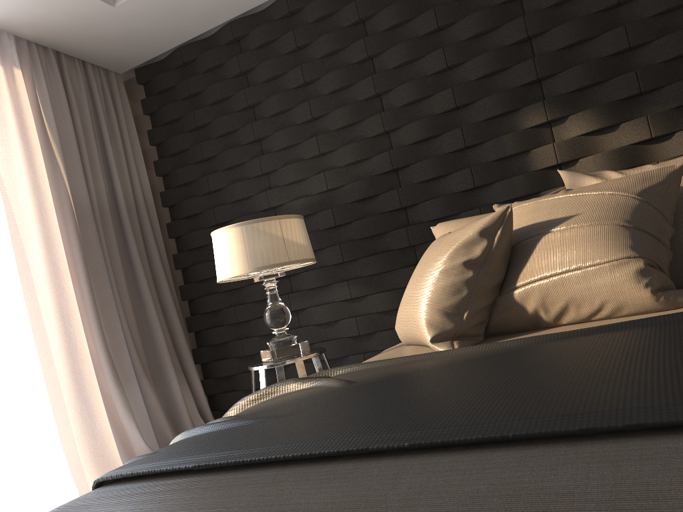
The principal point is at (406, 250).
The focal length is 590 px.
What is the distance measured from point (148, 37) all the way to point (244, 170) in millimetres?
922

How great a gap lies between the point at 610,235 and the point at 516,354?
0.53m

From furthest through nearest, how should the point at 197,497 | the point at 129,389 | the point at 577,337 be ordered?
the point at 129,389 > the point at 577,337 > the point at 197,497

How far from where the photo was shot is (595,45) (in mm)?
2566

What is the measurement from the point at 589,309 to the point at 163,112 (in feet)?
9.84

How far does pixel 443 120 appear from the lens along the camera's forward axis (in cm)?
287

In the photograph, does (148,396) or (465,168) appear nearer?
(465,168)

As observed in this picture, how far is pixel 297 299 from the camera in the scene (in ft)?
10.7

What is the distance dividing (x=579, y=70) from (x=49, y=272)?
2707 mm

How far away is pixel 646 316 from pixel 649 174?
0.48 m

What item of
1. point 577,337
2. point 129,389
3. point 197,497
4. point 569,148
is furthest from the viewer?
point 129,389

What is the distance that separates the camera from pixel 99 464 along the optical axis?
290 cm

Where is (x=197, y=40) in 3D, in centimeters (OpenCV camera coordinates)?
(-127, -128, 358)

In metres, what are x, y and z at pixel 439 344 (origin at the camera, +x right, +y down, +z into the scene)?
(0.09, 0.26, 1.64)

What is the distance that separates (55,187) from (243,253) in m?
1.25

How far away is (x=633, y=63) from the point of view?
252cm

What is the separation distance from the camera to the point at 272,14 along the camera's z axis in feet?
10.7

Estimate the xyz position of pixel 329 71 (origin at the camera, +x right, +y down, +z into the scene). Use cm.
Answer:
(-41, -95, 314)

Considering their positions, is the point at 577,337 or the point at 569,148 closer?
the point at 577,337

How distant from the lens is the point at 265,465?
3.30 ft

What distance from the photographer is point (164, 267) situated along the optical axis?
3.64 meters

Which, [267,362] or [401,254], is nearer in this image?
[267,362]

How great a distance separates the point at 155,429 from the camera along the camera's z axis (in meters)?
3.21
